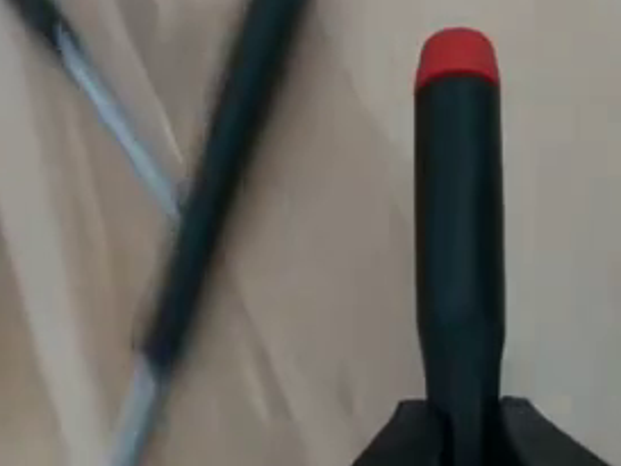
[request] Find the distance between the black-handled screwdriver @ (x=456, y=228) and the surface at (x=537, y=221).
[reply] Somewhere around 4.6 centimeters.
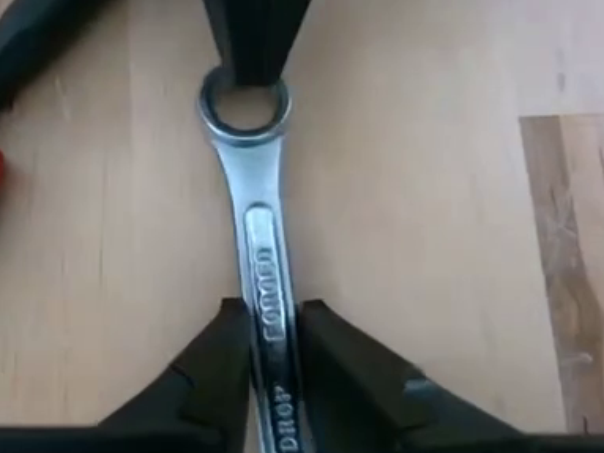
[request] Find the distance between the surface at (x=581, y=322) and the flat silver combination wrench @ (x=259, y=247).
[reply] Somewhere around 6.1 centimeters.
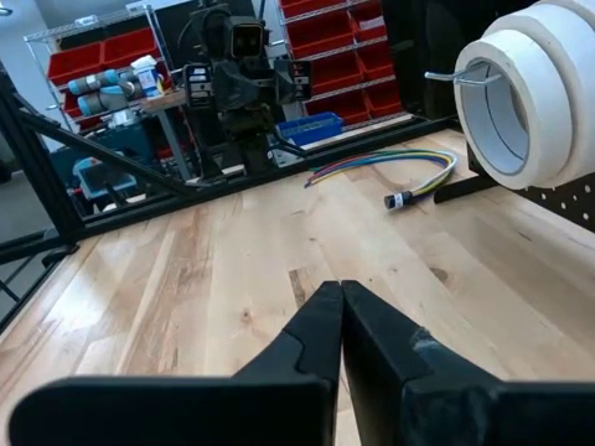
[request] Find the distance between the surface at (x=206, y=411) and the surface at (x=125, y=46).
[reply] Somewhere around 488.5 centimeters.
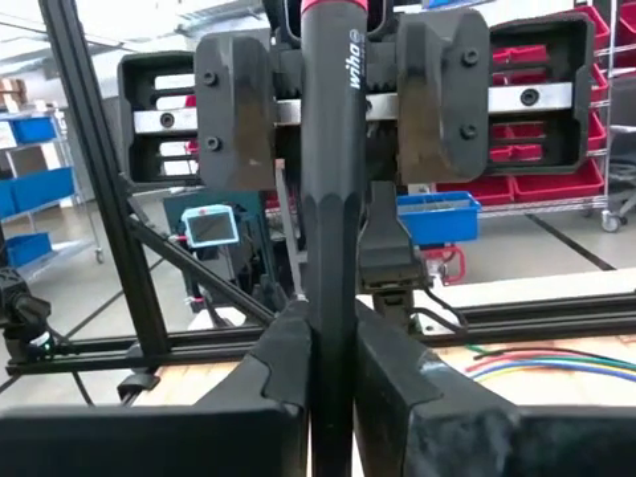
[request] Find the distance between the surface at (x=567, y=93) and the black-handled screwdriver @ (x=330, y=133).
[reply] Somewhere around 12.3 centimeters.
